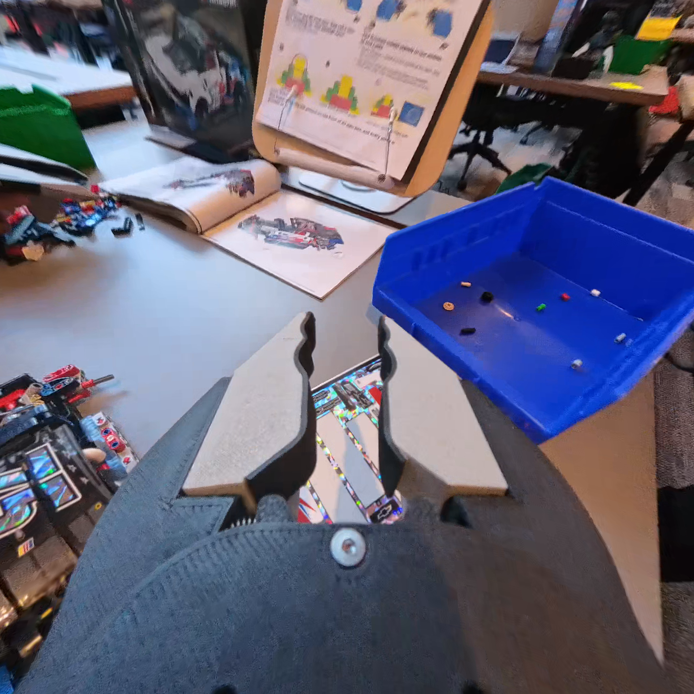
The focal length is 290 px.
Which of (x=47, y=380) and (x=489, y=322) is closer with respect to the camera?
(x=47, y=380)

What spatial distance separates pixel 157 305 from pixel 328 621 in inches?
15.59

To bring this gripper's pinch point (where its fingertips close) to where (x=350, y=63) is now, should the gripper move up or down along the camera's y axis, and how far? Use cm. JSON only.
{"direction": "up", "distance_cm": 39.4}

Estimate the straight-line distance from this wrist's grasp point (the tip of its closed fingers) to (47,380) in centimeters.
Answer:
27.9

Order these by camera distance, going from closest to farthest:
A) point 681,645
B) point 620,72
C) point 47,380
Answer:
point 47,380 < point 681,645 < point 620,72

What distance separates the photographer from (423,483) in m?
0.066

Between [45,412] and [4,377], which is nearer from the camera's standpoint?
[45,412]

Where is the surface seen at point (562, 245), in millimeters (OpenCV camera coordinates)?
(293, -137, 395)

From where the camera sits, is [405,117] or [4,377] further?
[405,117]

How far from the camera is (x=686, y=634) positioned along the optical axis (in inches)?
26.60

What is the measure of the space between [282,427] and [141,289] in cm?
39.4

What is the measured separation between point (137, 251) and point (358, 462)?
16.88 inches

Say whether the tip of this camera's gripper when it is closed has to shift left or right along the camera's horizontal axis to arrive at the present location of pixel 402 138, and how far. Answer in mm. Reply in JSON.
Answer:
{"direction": "right", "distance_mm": 80}

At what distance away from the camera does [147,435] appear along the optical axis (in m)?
0.252

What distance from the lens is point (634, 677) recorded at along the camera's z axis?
4.0 centimetres

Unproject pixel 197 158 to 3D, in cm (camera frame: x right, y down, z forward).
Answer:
(-34.0, -42.9, 66.1)

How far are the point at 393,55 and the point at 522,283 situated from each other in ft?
1.173

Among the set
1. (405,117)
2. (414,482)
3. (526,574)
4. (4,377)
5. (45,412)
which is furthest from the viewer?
(405,117)

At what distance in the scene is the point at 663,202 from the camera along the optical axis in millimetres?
2109

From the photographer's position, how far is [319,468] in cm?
23.8

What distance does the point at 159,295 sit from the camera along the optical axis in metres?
0.365

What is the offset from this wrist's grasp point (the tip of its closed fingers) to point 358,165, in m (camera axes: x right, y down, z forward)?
(0.018, -0.268, 0.298)

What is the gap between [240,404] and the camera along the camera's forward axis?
0.274 feet

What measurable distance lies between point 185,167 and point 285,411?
0.718 meters

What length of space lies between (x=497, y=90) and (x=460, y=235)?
1.534m

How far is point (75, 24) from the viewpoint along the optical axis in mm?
2382

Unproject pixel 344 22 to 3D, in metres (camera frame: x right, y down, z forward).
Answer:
(-0.004, -0.456, 0.410)
